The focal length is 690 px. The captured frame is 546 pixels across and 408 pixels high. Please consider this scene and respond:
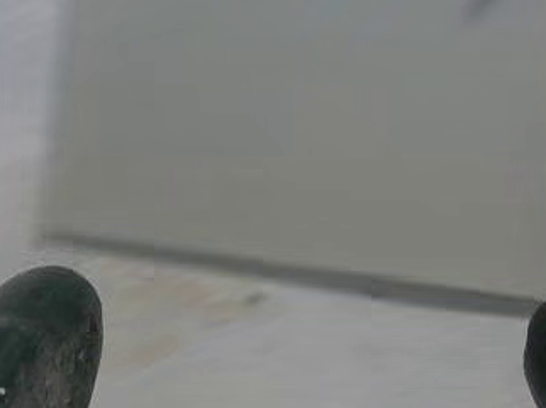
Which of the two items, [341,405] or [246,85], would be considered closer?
[246,85]

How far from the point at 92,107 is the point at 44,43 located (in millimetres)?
27

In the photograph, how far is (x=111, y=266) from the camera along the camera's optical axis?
27.1 centimetres

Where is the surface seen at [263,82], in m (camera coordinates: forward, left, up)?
(0.259, 0.003, 0.045)

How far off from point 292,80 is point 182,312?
104 millimetres

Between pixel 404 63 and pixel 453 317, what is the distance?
4.53 inches

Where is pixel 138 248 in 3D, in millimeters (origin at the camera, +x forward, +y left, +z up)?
(270, 53, -18)

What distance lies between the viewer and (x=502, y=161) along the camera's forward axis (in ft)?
0.93

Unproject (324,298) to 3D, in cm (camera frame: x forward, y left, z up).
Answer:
(29.0, -2.3, -4.1)

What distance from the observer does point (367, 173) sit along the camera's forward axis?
0.28 m

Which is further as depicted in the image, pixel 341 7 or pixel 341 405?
pixel 341 405

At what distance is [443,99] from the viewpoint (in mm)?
271

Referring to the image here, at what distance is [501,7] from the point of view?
0.27 m

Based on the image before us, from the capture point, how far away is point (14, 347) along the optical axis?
7.2 cm

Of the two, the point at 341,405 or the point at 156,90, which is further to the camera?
the point at 341,405

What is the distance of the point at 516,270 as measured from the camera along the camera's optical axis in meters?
0.30

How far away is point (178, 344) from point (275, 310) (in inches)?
1.70

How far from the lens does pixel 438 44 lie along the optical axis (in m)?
0.27

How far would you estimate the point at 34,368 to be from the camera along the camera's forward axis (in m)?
0.07

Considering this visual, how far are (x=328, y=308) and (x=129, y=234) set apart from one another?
90 mm

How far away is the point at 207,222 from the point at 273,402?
0.296ft
